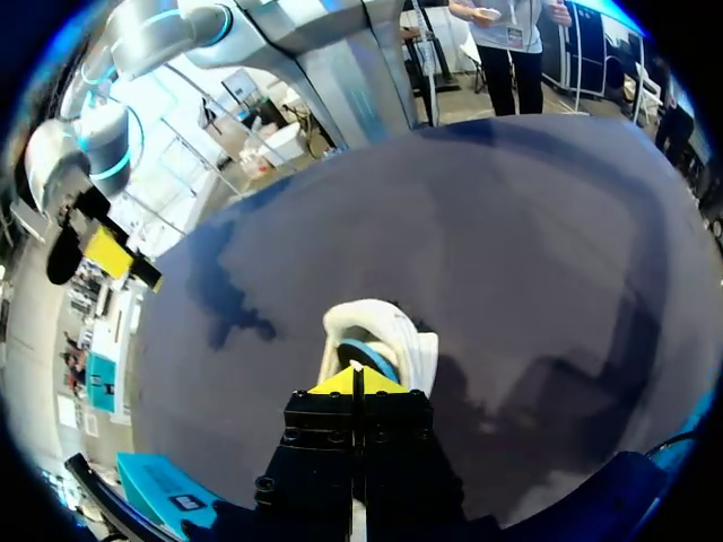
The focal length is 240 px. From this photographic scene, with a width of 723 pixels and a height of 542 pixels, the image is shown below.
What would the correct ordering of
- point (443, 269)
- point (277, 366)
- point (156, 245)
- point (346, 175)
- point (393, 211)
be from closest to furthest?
1. point (443, 269)
2. point (277, 366)
3. point (393, 211)
4. point (346, 175)
5. point (156, 245)

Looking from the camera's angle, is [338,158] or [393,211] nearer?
[393,211]

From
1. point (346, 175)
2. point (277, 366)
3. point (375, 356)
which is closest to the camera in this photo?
point (375, 356)

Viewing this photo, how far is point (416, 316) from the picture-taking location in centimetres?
25.2

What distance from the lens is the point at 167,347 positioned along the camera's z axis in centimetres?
41.3

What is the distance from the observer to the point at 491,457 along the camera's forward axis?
157 millimetres

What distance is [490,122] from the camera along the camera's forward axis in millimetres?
332

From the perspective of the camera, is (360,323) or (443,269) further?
(443,269)

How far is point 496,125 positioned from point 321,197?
1.170 ft

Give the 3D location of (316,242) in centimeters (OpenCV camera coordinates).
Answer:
(-6.4, -5.1, 35.1)

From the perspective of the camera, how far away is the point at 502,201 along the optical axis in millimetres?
266

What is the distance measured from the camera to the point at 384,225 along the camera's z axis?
1.045ft

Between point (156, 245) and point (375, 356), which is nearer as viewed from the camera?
point (375, 356)

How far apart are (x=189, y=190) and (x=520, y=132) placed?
11.130 ft

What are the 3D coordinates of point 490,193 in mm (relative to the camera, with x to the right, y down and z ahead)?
(179, -113, 277)

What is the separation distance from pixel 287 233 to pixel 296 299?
0.425ft

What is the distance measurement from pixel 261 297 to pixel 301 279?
77mm

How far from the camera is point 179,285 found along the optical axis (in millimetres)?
489

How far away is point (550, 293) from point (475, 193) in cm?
16.5

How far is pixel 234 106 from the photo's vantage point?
6.152ft

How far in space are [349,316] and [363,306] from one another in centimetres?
1.0

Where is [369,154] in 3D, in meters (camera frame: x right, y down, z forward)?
(0.019, -0.225, 0.399)

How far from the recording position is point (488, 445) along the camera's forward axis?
16.5cm
